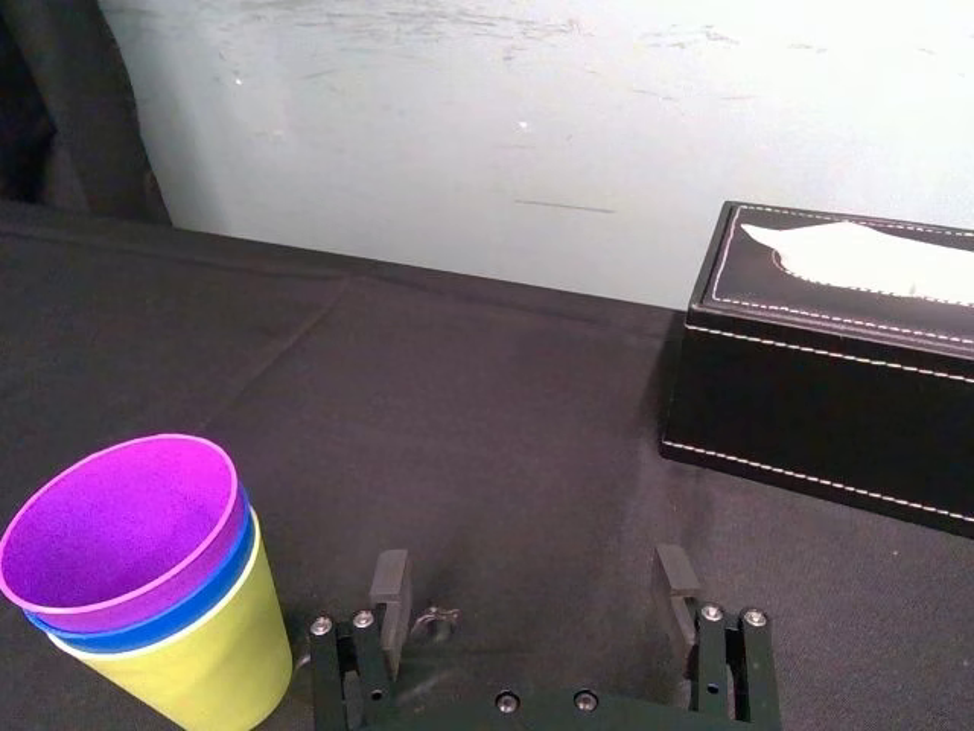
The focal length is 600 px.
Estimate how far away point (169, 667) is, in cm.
17.2
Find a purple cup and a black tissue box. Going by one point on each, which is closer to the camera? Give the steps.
Purple cup: at (130, 529), depth ≈ 20.2 cm
Black tissue box: at (827, 372), depth ≈ 25.5 cm
Depths: 20.2 < 25.5
Closer to the camera: purple cup
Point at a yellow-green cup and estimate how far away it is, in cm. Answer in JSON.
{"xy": [218, 676], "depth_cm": 18.8}
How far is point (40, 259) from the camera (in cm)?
54.0
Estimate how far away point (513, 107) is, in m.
0.662
